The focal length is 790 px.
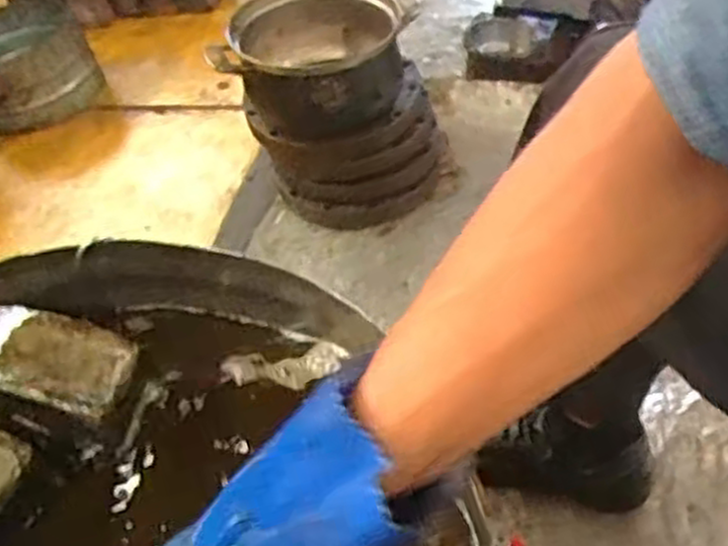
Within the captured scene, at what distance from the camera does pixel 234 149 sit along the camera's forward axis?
150.7 centimetres

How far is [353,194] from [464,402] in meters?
0.883

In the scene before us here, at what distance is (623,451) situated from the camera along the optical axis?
758 millimetres

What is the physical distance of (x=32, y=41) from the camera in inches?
76.04

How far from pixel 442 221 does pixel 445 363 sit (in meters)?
0.907

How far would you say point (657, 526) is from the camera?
0.802 metres

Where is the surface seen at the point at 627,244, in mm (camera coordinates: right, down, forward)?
(103, -11, 297)

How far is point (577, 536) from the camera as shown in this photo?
31.95 inches

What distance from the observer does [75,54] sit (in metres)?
1.713

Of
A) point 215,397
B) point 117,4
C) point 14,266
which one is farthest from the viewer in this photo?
point 117,4

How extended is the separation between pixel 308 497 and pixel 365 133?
0.849m

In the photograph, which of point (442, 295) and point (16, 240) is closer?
point (442, 295)

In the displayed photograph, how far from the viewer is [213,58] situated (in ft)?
3.557

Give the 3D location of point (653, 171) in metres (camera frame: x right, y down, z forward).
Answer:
(0.109, -0.038, 0.285)

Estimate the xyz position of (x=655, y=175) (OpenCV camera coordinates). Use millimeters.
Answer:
(110, -37, 286)

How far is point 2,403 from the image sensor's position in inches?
22.96

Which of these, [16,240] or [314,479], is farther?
[16,240]

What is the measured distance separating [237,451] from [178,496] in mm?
49

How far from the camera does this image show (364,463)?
0.321 meters

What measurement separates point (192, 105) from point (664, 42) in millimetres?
1449

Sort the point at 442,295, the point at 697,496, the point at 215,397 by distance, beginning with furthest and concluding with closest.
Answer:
1. the point at 697,496
2. the point at 215,397
3. the point at 442,295

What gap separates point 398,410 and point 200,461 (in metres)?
0.305

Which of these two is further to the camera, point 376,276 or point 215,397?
point 376,276
